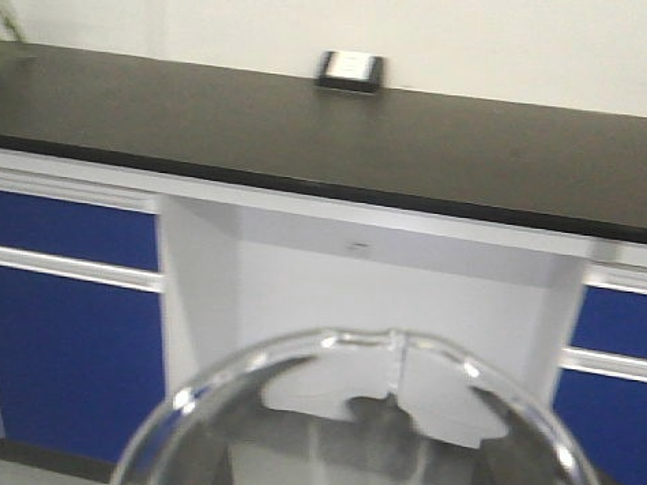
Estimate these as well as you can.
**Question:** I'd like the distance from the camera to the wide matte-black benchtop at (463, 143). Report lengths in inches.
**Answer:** 48.3in.

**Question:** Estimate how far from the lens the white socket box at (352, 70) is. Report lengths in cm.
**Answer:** 156.8cm.

